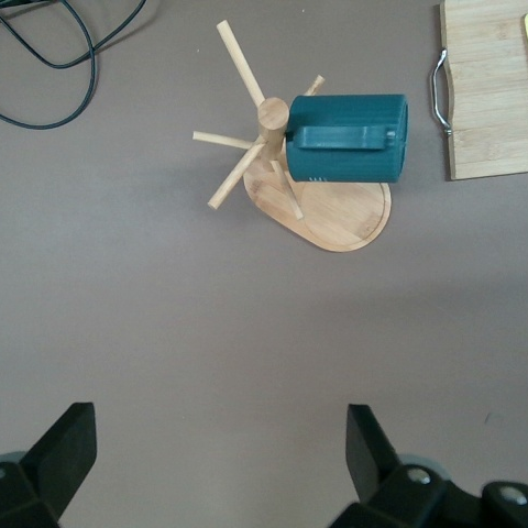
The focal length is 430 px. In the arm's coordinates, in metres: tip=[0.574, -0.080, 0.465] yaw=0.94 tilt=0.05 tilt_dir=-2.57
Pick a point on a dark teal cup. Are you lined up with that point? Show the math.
Dark teal cup: pixel (343, 138)
Where the gripper would land: (257, 289)
Offset right in the image ≈ 0.081 m
Offset up in the image ≈ 0.154 m
Image right, in the arm's axes = (cos(yaw), sin(yaw)) = (cos(0.94), sin(0.94)) = (0.590, 0.808)
Image up, in the arm's axes = (-sin(yaw), cos(yaw)) = (-0.808, 0.590)
Move = offset right × image right + offset up × image up = 0.081 × (0.590, 0.808) + 0.154 × (-0.808, 0.590) = (-0.077, 0.156) m
Target = tip + move = (0.574, -0.080) + (-0.077, 0.156) = (0.497, 0.076) m
Distance to move = √((-0.077)² + 0.156²) = 0.174 m
Lined up (within 0.02 m)? 0.174 ≥ 0.02, so no
